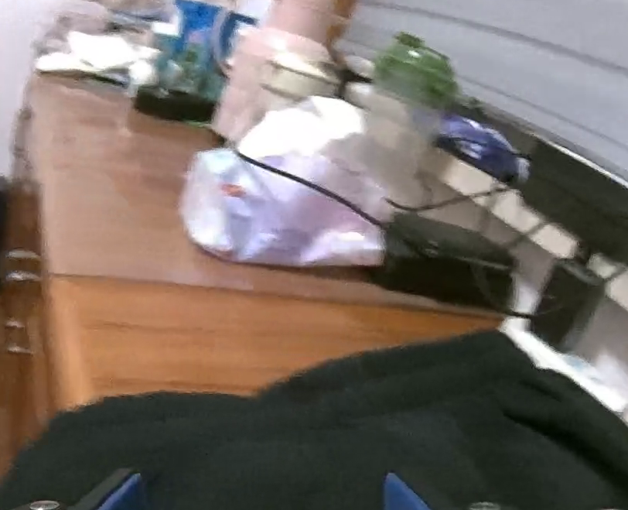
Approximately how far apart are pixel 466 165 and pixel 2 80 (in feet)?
4.431

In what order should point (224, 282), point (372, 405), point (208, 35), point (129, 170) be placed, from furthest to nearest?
point (208, 35) → point (129, 170) → point (224, 282) → point (372, 405)

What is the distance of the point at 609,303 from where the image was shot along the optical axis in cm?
45.7

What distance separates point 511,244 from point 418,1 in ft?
1.576

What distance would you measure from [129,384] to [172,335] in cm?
5.5

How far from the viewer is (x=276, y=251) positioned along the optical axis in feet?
1.437

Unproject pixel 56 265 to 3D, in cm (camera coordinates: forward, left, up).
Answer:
(34.1, 16.2, -0.3)

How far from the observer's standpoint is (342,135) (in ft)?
1.438

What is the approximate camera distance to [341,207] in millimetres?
452

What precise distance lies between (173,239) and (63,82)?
0.650 meters

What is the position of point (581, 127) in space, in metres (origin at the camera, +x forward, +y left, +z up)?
(0.573, -0.292, 0.147)

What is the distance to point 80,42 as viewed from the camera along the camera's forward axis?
1.095 metres

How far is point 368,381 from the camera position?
0.281m

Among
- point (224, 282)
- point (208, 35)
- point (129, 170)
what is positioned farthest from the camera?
point (208, 35)

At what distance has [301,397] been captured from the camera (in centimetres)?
25.4

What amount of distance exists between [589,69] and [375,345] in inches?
16.49

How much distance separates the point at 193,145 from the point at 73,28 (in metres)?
0.703

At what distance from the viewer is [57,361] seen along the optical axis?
27.8cm

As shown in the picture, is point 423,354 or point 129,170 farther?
point 129,170

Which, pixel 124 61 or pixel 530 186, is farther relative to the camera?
pixel 124 61

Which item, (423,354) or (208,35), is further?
(208,35)

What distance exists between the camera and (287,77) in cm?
61.8

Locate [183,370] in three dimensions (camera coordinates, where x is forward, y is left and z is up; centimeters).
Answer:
(28.9, 6.7, -5.9)
